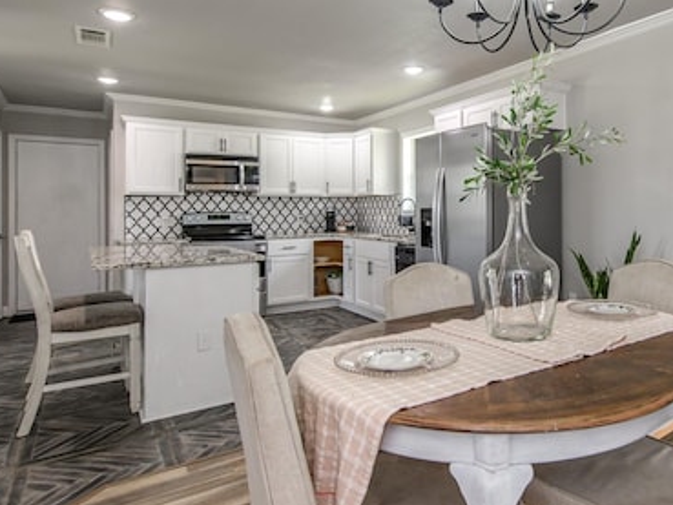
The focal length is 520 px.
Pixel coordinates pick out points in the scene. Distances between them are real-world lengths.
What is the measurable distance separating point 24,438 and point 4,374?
1.46 metres

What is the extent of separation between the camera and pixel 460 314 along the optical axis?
1.97 meters

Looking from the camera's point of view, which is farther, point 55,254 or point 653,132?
point 55,254

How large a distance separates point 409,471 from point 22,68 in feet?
16.2

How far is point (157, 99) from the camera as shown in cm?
587

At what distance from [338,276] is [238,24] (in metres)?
3.48

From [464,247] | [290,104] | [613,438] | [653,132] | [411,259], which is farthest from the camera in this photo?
[290,104]

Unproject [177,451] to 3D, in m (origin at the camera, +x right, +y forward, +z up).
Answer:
(-0.78, 2.82, -1.01)

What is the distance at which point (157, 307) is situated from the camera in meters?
3.23

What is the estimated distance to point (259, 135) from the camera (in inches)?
241

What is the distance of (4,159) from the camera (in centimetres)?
645

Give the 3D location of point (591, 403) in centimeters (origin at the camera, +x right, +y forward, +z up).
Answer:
(55, 106, -33)

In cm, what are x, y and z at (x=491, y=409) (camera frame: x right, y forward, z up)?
(33, 106, -33)

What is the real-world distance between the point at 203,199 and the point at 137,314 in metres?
3.21

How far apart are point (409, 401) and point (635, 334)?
36.7 inches

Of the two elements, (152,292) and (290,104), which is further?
(290,104)

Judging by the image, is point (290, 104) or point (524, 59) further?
point (290, 104)

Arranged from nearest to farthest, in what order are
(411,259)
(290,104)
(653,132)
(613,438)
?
(613,438) → (653,132) → (411,259) → (290,104)

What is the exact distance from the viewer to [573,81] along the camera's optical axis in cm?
373

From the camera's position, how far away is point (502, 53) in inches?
155

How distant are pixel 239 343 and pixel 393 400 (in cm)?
34

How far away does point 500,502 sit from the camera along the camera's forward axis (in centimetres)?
105

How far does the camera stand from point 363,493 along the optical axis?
3.57 ft
